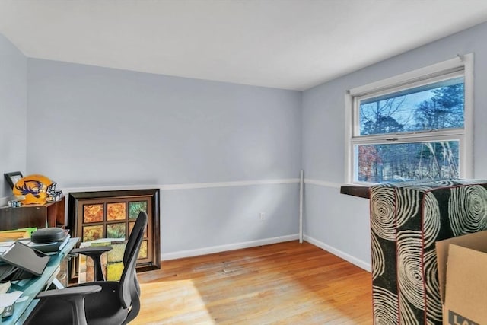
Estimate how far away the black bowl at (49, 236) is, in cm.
158.0
